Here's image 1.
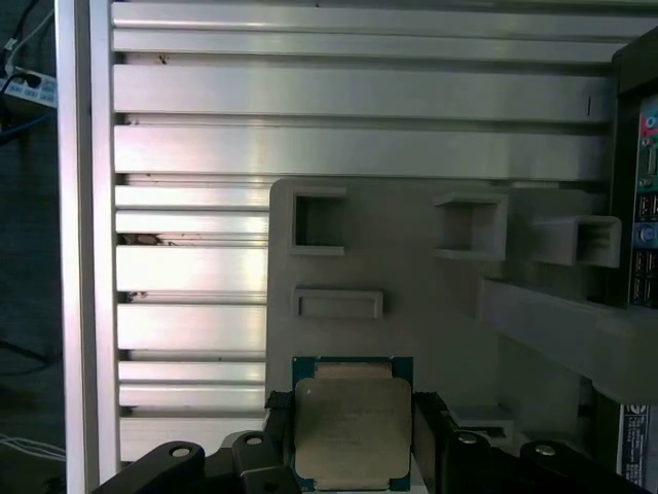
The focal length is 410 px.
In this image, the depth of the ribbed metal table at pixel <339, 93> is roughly 0.270 m.
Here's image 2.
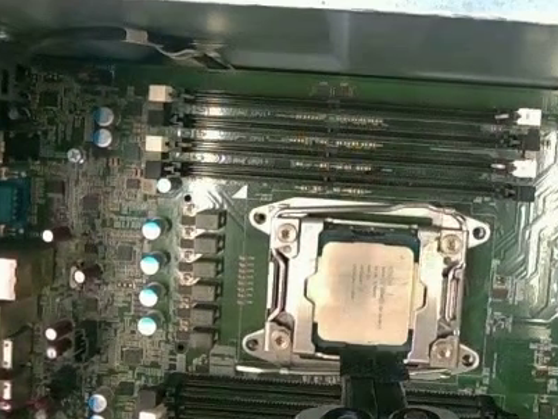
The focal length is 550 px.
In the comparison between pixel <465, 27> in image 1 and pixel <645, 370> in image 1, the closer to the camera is pixel <645, 370> in image 1.
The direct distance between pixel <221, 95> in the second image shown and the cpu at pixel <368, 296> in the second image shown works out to 0.106 m.
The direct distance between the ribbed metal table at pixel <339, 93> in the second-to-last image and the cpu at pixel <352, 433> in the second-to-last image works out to 0.212 m.
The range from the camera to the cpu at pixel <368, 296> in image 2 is 0.233 m.
